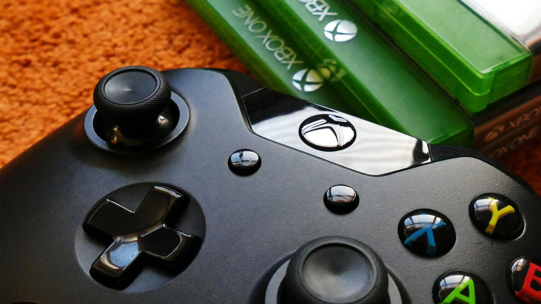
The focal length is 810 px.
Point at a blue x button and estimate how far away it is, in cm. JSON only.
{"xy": [426, 232], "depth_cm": 15.4}
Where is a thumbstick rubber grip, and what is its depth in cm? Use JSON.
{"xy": [132, 96], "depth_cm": 16.9}
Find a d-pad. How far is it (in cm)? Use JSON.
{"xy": [139, 237], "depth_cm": 16.0}
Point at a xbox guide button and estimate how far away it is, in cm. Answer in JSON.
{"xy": [327, 132], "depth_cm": 17.1}
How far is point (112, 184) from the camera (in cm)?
16.8
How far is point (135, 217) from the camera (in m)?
0.162
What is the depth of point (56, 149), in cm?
17.5
